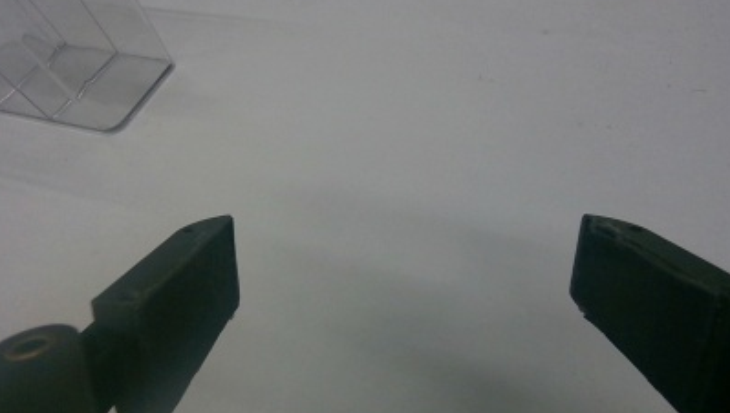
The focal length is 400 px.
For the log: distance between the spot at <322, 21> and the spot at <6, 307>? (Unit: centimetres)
Approx. 21.0 centimetres.

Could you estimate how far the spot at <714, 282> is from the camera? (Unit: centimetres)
Approx. 6.3 centimetres.

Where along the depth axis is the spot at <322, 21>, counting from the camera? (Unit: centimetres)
Approx. 24.1 centimetres.

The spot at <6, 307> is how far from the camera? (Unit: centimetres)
Approx. 15.5 centimetres.

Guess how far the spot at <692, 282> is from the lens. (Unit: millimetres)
Approx. 64 millimetres.

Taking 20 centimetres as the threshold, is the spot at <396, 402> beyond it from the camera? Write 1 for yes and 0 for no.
0

